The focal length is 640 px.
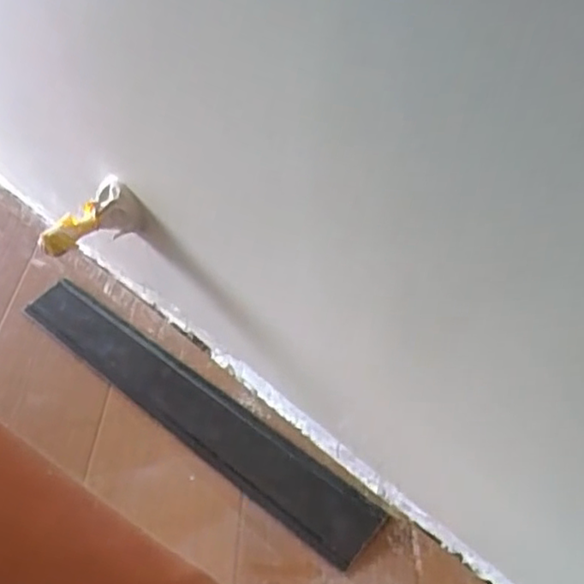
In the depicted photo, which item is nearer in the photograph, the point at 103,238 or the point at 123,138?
the point at 123,138

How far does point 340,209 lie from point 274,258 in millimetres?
95

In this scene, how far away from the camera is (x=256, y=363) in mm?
529

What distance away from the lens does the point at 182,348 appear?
0.595m

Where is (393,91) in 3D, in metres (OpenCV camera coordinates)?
(0.035, -0.069, 0.221)

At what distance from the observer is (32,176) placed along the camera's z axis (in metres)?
0.683

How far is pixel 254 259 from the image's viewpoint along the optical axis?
45.2 centimetres

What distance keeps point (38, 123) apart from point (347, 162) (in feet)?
1.301

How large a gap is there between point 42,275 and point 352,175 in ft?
1.515

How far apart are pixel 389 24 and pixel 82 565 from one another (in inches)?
9.43

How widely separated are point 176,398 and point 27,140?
0.303m

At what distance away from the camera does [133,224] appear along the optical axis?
548 millimetres

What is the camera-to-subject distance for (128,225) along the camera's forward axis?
533 mm

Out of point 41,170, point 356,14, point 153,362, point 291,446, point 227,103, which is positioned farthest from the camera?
point 41,170

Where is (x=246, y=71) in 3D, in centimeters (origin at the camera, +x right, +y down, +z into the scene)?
(-2.0, -9.4, 27.6)

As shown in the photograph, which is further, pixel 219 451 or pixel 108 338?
pixel 108 338

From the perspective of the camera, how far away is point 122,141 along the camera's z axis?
1.540 feet

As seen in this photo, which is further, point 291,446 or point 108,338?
point 108,338

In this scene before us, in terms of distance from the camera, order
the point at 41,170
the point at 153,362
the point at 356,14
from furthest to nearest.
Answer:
the point at 41,170, the point at 153,362, the point at 356,14

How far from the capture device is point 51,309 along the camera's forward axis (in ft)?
2.055

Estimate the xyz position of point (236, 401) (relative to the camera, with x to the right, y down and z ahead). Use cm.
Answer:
(-4.8, 9.4, 54.7)

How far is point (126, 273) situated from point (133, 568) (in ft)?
1.319

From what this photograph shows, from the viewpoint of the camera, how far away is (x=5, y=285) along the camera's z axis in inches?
25.69
